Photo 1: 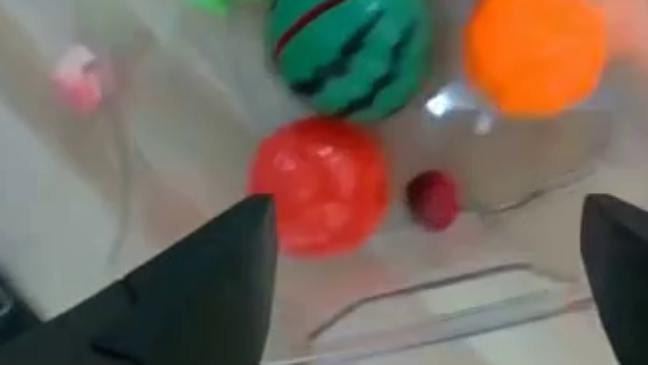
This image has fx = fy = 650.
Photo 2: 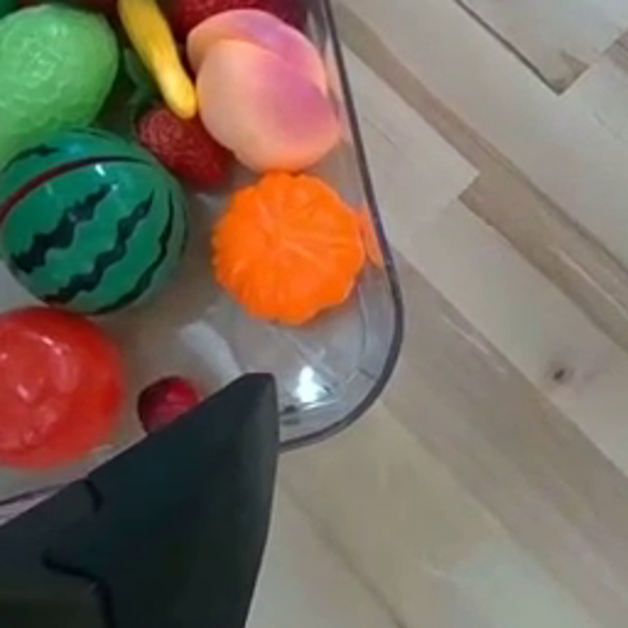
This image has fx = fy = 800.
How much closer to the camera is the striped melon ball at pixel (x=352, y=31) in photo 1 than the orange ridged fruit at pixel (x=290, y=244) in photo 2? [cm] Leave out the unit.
5.7
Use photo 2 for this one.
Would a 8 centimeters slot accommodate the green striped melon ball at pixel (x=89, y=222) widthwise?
Yes
